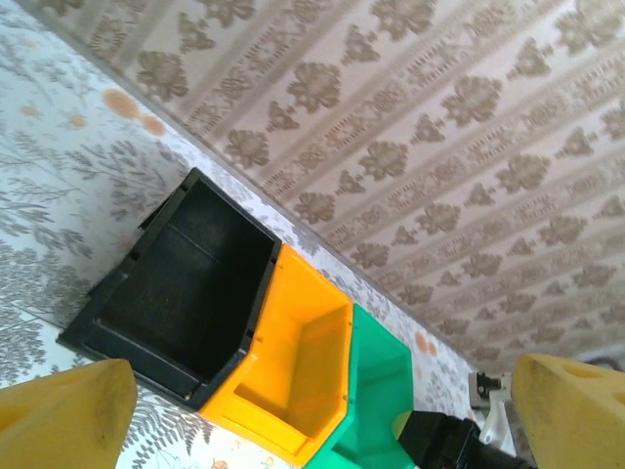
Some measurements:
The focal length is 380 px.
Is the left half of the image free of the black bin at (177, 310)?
No.
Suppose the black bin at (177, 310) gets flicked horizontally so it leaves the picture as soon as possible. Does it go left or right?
Left.
